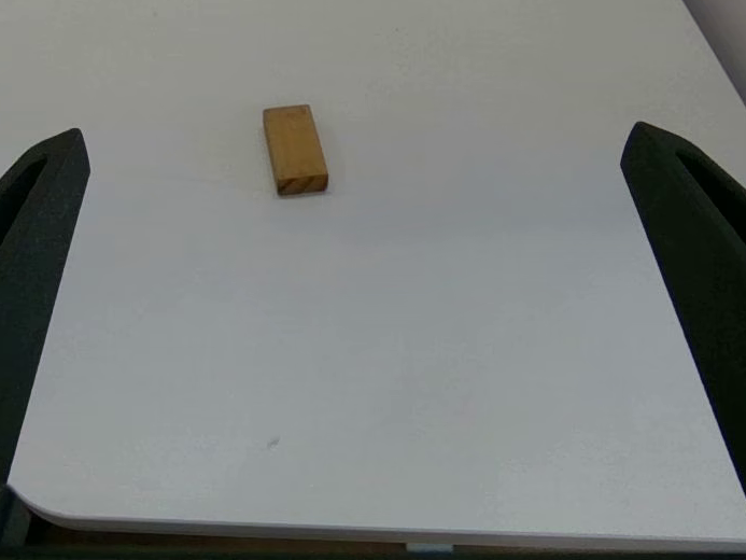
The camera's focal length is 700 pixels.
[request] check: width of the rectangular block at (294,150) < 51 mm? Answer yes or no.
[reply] Yes.
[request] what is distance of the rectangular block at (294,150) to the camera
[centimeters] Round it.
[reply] 40 cm.
